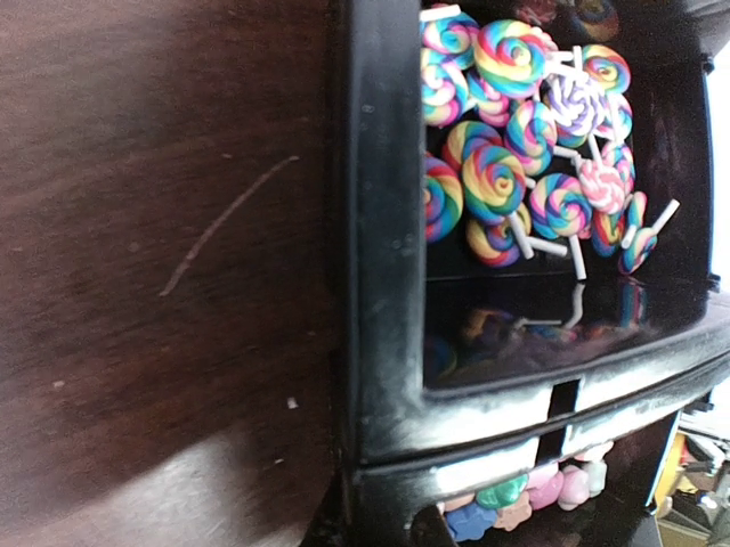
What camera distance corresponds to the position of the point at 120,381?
3.24 inches

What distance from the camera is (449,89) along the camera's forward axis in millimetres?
106

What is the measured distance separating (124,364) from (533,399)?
9.5 centimetres

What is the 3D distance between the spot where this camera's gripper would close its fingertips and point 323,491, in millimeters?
50

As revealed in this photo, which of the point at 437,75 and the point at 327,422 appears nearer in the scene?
the point at 437,75

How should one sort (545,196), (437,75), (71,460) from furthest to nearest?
(545,196), (437,75), (71,460)

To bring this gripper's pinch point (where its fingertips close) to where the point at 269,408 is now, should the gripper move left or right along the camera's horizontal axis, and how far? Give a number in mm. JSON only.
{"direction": "left", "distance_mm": 34}

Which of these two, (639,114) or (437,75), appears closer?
(437,75)

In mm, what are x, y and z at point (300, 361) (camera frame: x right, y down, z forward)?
(-23, 24, 118)

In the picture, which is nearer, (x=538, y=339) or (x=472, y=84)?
(x=538, y=339)

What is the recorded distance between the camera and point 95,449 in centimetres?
7.8

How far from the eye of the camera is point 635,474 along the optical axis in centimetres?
14.9

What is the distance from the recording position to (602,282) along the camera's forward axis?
0.13 metres

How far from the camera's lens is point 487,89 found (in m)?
0.11

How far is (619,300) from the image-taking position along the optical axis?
0.353 feet

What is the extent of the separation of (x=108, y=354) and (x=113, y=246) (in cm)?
2.7

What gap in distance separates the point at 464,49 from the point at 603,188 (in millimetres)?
74

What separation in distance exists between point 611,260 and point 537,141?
0.213ft

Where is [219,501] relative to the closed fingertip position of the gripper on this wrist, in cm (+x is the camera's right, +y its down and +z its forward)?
(-5.1, 1.7, 1.1)

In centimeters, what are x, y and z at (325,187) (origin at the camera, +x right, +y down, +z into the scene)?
(-1.5, -2.9, 11.2)

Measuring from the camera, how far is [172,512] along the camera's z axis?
93mm

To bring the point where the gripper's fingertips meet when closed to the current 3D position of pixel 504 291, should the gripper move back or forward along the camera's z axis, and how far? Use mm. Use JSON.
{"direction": "forward", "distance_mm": 23}

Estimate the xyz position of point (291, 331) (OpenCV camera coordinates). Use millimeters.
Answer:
(-25, 14, 115)

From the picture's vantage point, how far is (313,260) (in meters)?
0.12

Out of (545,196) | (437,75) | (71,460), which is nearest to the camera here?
(71,460)

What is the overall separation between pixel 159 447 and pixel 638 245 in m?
0.19

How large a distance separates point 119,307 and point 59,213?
0.03 meters
